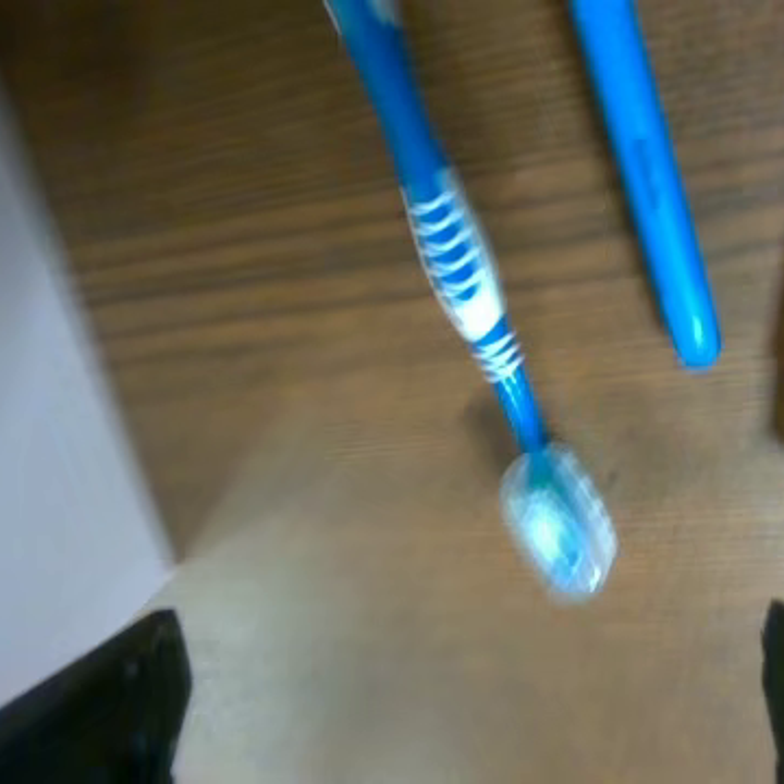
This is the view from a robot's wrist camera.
Is the closest approach of the TCP's axis to the toothbrush at (684, 268) within 4 cm? Answer yes or no.
No.
How far forward until the jaws are level with the toothbrush at (684, 268)?
About 7.8 cm.
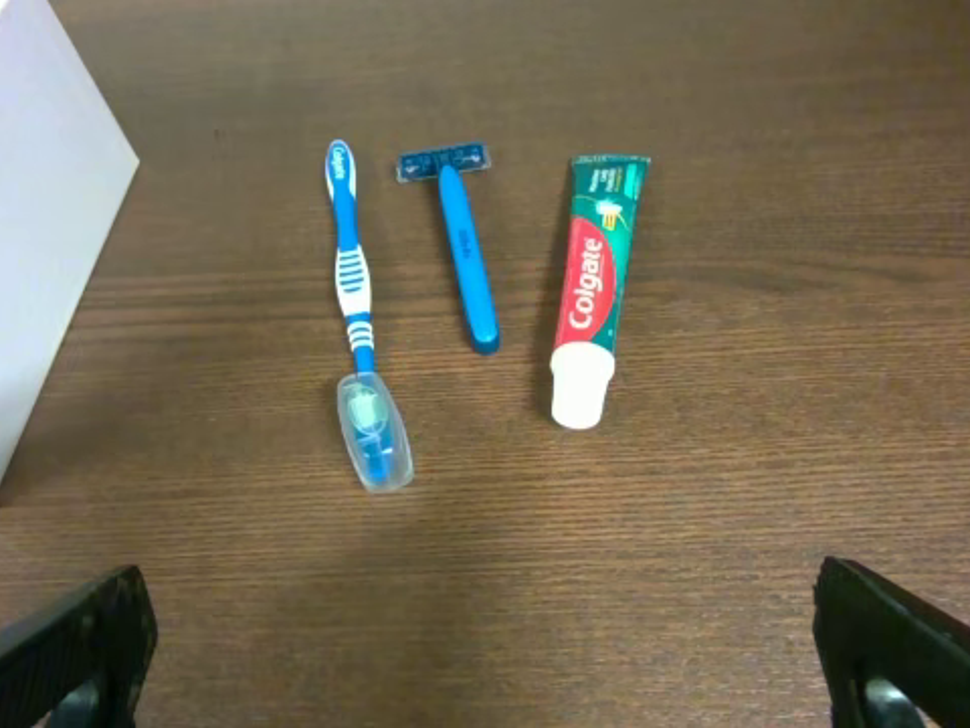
Is the closest approach of the TCP's axis to the blue razor at (441, 162) within 5 cm? Answer yes or no.
Yes.
How far forward until the jaws are level with the toothpaste tube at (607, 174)?
About 22.0 cm.
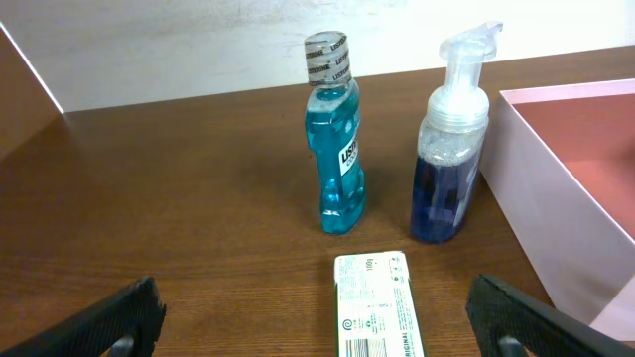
How far forward until the jaws are level with the teal mouthwash bottle at (331, 118)?
About 16.1 cm.
